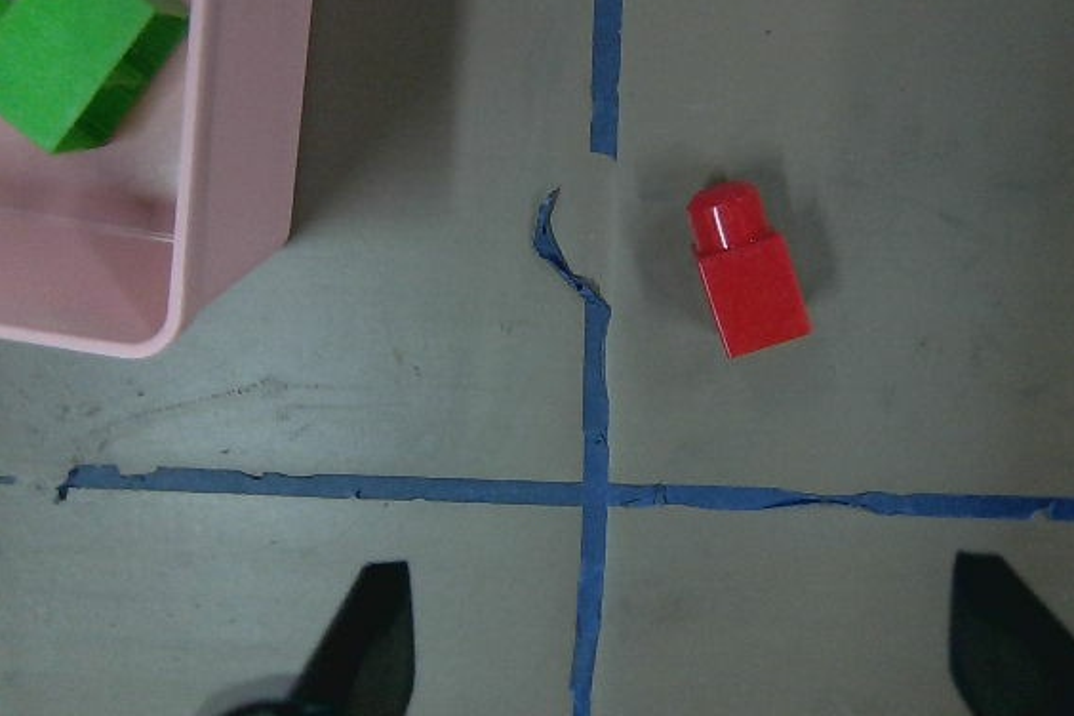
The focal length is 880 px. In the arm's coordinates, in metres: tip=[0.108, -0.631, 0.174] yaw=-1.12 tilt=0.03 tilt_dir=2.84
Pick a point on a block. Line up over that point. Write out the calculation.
Block: at (88, 25)
Spot straight below the gripper: (653, 357)
Offset right in the image ≈ -0.183 m
Offset up in the image ≈ 0.122 m
Image right, in the arm's axes = (cos(yaw), sin(yaw)) = (cos(-1.12), sin(-1.12)) = (0.436, -0.900)
Image up, in the arm's axes = (-sin(yaw), cos(yaw)) = (0.900, 0.436)
Move = offset right × image right + offset up × image up = -0.183 × (0.436, -0.900) + 0.122 × (0.900, 0.436) = (0.030, 0.218) m
New position = tip + move = (0.108, -0.631) + (0.030, 0.218) = (0.138, -0.413) m
Length of the move = √(0.030² + 0.218²) = 0.220 m
Lined up already (within 0.02 m)? 0.220 ≥ 0.02, so no
